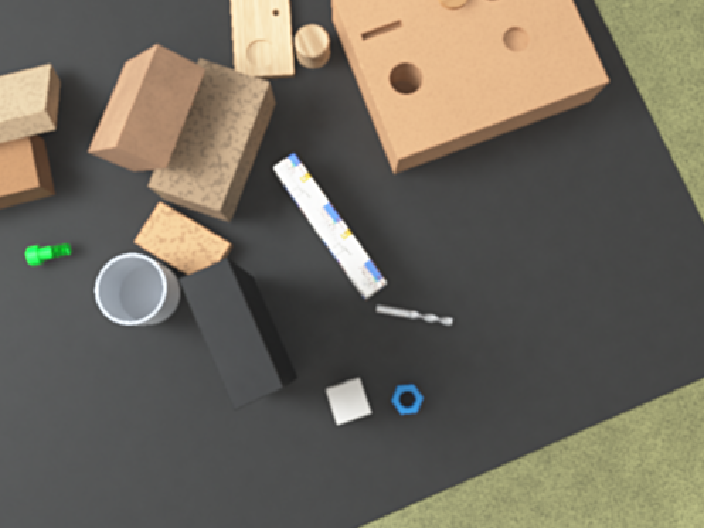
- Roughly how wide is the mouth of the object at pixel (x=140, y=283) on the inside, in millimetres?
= 61
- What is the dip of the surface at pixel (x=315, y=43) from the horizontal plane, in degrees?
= 0
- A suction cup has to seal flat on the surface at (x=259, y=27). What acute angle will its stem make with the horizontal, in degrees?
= 90
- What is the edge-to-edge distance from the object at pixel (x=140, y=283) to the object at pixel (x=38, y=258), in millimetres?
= 57
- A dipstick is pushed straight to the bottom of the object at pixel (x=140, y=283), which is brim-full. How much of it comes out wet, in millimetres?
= 64
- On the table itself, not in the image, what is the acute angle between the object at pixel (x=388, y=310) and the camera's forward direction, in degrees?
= 84
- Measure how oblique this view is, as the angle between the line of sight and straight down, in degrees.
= 6
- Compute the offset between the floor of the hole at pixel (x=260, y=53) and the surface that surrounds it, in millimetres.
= 4
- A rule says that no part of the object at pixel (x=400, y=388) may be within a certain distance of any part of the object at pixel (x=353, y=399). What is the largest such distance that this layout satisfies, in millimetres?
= 23
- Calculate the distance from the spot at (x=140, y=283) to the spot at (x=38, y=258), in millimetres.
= 102
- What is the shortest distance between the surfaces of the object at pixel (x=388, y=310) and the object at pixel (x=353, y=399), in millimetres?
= 66
